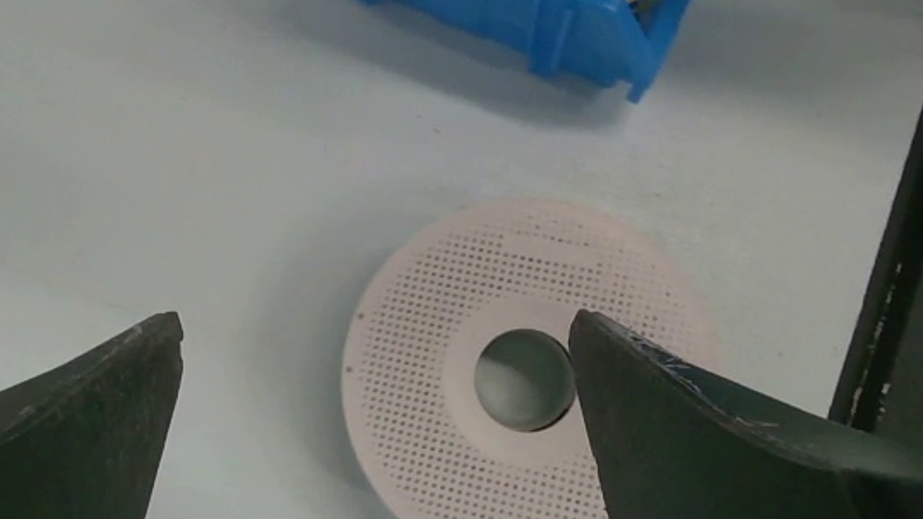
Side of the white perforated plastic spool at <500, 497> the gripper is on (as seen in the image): left
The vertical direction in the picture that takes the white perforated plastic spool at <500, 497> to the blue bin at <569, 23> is up.
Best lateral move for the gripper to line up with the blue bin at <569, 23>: right.
